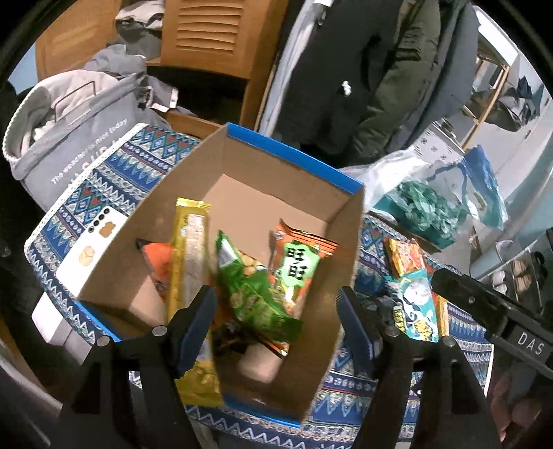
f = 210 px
depth from camera for the green packet at 256,294
Roughly is fine.
Answer: ~0.20 m.
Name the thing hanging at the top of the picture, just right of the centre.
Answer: Dark jackets or coats
When you look at this picture and think about how far things are from the camera, which would you say is nearer, the cardboard box at 249,207 or the long yellow packet at 188,263?
Answer: The long yellow packet.
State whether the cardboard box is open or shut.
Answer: Open
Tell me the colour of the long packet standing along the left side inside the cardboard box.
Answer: The long packet is yellow.
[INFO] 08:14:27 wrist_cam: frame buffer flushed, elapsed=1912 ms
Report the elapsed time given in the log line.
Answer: The elapsed time is 1912 ms.
